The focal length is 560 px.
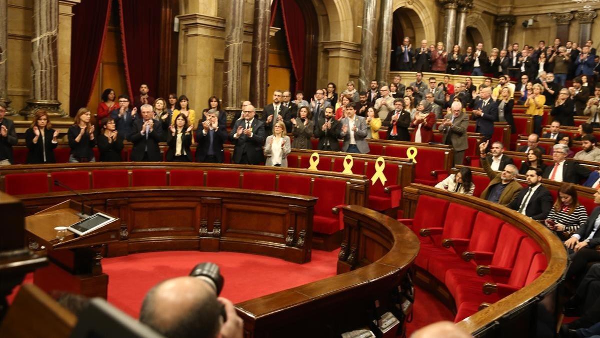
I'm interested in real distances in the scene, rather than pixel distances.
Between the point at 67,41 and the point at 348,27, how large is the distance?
6.86 metres

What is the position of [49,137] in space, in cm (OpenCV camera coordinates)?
(-282, -35, 635)

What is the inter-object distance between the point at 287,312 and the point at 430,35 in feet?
48.1

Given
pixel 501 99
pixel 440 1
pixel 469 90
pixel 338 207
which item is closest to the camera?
pixel 338 207

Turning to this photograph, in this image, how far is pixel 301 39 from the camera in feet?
44.0

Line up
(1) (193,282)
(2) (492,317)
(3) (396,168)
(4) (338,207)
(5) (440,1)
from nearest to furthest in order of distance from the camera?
1. (1) (193,282)
2. (2) (492,317)
3. (4) (338,207)
4. (3) (396,168)
5. (5) (440,1)

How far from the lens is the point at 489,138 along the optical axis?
8883 millimetres

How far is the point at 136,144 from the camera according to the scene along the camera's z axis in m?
6.98

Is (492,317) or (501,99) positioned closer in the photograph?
(492,317)

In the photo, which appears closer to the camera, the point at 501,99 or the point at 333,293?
the point at 333,293

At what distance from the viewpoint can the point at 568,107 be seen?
9.61 m

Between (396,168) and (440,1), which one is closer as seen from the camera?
(396,168)

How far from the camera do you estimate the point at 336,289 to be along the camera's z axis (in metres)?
2.66

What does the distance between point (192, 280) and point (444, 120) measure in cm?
782

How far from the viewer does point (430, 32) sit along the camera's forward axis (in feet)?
52.2

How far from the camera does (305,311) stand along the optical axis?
253 centimetres

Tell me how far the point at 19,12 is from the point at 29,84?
1.04 metres

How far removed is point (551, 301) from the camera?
2766 millimetres

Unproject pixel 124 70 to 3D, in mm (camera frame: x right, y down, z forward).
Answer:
(-3262, -1819, 10453)

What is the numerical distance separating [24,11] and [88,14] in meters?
1.46

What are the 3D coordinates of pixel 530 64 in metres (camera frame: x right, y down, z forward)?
(5.42, -2.44, 13.23)

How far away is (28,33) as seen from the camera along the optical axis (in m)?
8.22

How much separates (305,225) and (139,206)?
1663 mm
